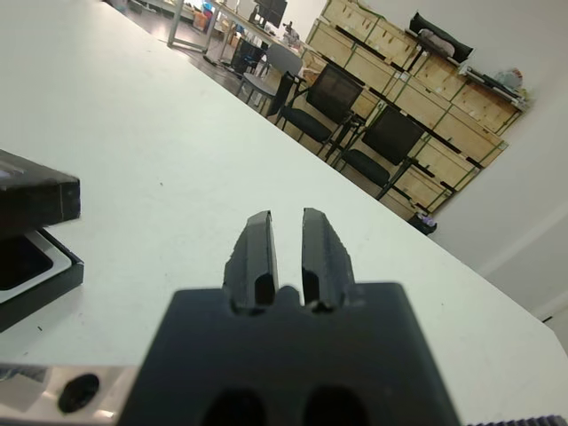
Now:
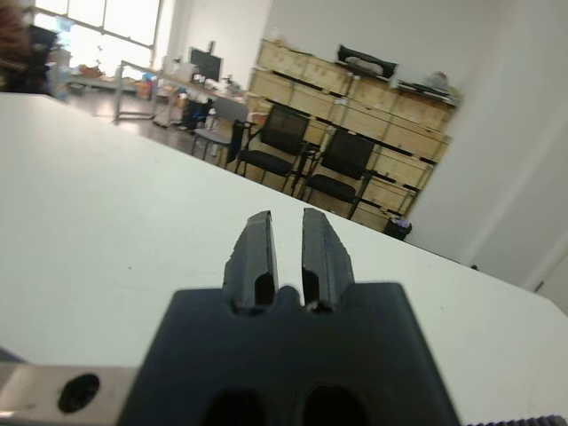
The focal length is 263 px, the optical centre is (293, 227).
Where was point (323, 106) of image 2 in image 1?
[380, 77]
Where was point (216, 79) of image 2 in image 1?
[277, 24]
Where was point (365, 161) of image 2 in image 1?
[409, 147]
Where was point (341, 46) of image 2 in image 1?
[416, 14]
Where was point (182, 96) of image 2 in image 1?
[238, 35]
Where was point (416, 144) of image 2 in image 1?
[468, 141]
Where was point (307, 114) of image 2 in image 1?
[361, 81]
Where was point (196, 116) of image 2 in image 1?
[248, 60]
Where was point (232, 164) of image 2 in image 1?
[272, 118]
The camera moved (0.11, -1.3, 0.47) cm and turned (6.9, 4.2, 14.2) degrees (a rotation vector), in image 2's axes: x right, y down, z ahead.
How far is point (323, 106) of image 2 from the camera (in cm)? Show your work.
In image 1: (380, 77)
Lens distortion: small
Without the rotation = (380, 77) rotated by (-6.9, -4.2, -14.2) degrees = (322, 105)
Disparity in x = 322 - 323 = -1 px, too small to triangulate
Depth by eye ~ 295.4 cm
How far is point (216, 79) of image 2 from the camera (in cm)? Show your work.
In image 1: (277, 24)
Lens distortion: small
Without the rotation = (277, 24) rotated by (-6.9, -4.2, -14.2) degrees = (217, 79)
Disparity in x = 217 - 216 = 1 px, too small to triangulate
Depth by eye ~ 338.2 cm
